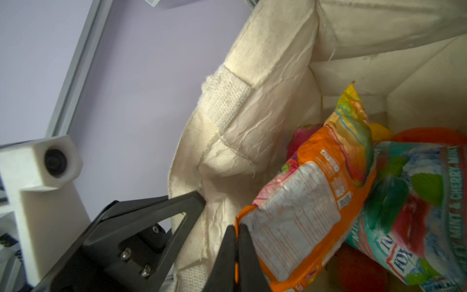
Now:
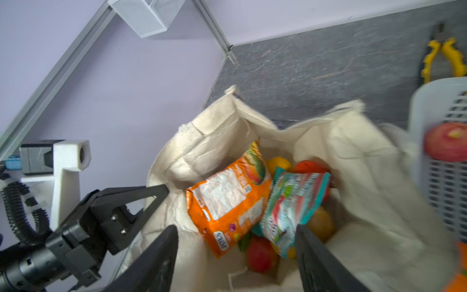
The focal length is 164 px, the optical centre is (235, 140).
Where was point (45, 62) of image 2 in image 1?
[64, 60]
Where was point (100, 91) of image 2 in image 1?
[125, 82]
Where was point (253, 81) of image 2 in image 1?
hidden
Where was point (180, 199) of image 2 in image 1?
[225, 209]
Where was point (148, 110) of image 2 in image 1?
[178, 95]
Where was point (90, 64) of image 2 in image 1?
[108, 52]
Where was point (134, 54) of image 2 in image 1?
[151, 31]
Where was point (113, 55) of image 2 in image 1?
[128, 37]
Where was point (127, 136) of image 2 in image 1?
[162, 128]
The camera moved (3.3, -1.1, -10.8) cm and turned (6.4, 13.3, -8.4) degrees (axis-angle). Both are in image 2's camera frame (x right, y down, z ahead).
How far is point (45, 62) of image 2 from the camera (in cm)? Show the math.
Match in image 1: (64, 60)
Lens distortion: small, but non-square pixels can throw off triangulation
Estimated depth ≈ 37.9 cm
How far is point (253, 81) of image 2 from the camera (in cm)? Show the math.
Match in image 1: hidden, so can't triangulate
Estimated depth ≈ 60.5 cm
